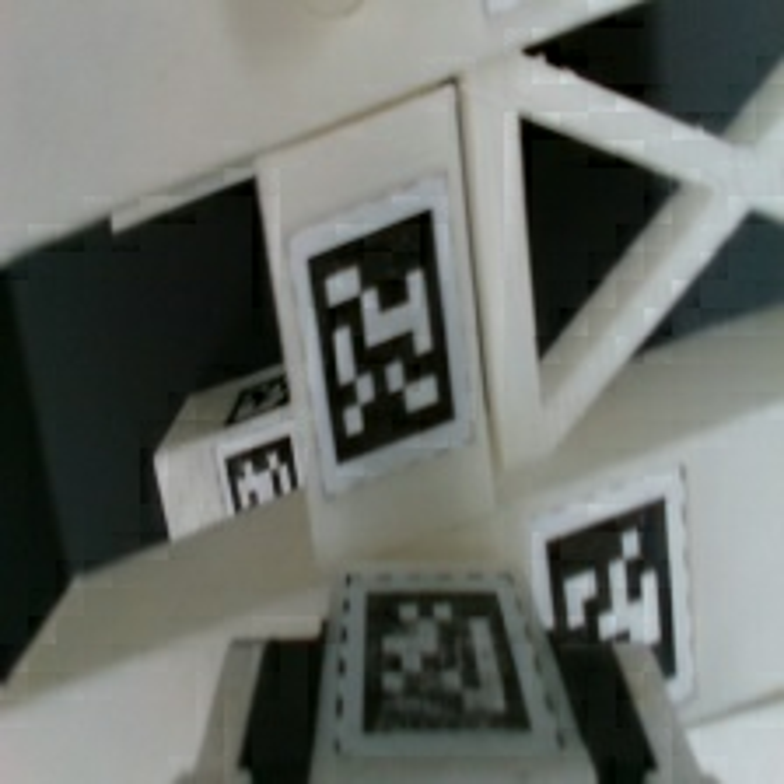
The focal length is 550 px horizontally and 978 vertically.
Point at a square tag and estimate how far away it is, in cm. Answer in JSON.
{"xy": [425, 663], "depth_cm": 6.8}
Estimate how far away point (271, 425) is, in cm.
16.3
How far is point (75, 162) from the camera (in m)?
0.08
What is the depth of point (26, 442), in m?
0.20
